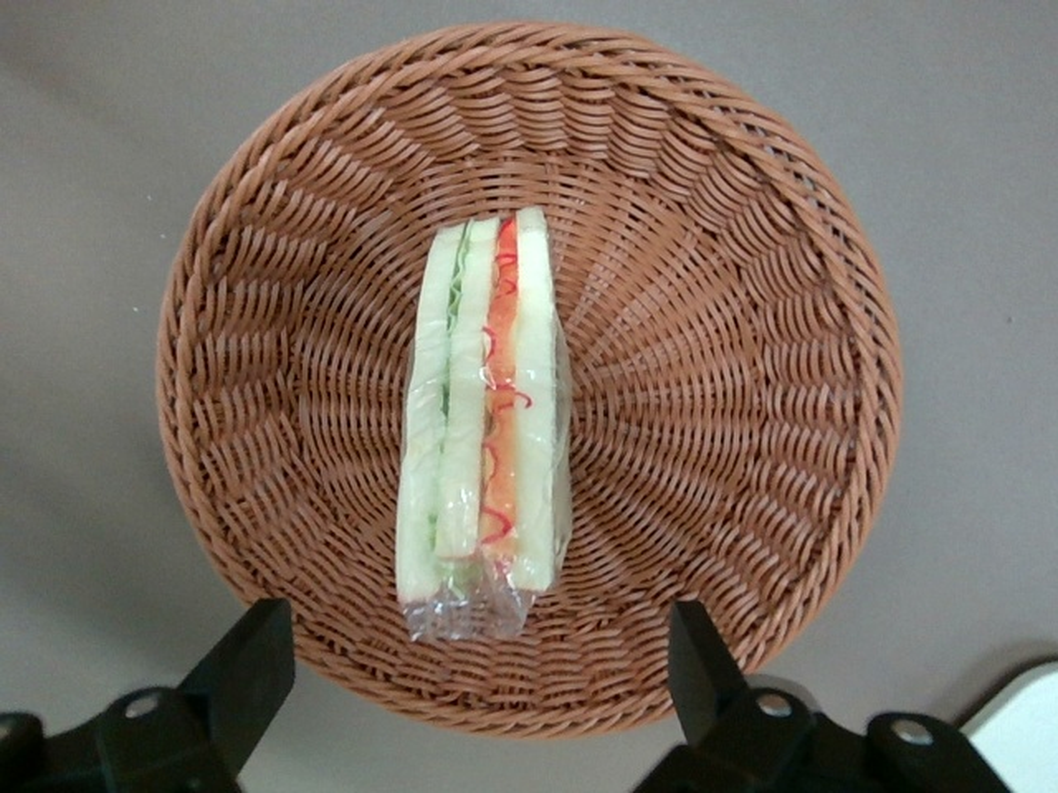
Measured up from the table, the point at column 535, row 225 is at four centimetres.
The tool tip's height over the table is fifteen centimetres.
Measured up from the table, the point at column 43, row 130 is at zero centimetres.
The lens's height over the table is thirty centimetres.
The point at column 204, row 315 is five centimetres above the table.
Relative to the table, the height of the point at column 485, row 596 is thirteen centimetres.
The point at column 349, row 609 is four centimetres above the table.
